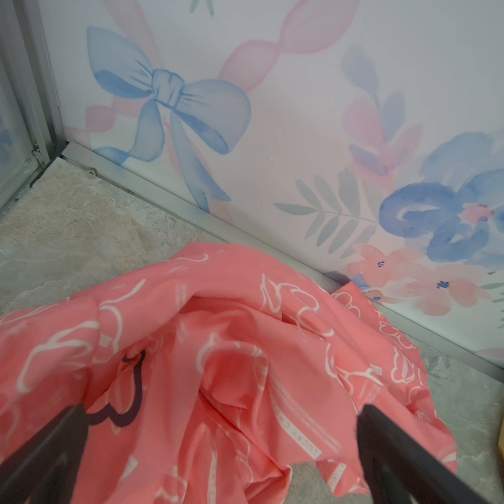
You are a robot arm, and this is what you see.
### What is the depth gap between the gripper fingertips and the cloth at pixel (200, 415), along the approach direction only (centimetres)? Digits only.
5.5

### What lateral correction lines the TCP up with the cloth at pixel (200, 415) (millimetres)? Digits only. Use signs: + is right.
-11

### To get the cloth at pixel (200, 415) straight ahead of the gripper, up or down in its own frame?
down

